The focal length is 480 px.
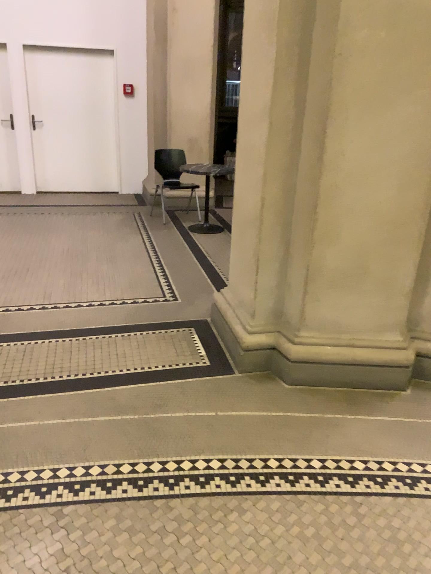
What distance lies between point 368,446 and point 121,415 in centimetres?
116

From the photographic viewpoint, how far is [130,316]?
10.9ft

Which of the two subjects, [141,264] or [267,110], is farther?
[141,264]

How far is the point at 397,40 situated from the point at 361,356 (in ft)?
5.04

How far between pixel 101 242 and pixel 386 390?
329 centimetres

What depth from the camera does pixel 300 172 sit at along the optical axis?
2430 millimetres

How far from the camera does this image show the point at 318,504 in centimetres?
186

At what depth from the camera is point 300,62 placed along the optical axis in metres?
2.29

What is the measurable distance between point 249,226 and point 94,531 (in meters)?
1.62

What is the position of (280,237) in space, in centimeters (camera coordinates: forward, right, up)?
(259, 36, 23)

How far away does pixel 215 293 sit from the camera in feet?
11.2

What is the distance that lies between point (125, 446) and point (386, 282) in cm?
153

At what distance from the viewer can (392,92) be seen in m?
2.17

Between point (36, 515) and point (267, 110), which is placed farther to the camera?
point (267, 110)

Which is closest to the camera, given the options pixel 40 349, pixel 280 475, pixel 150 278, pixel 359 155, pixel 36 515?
pixel 36 515

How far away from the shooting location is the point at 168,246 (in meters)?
4.88

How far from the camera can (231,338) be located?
9.61ft

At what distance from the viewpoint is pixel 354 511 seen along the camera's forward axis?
1833mm

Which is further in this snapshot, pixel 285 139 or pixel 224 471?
pixel 285 139

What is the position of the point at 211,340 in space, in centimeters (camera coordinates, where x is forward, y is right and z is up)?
(304, -2, -38)

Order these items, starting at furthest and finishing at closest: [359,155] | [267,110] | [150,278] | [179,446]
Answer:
1. [150,278]
2. [267,110]
3. [359,155]
4. [179,446]

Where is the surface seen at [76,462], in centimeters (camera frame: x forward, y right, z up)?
(200, -58, -76)

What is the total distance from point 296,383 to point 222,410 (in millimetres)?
493
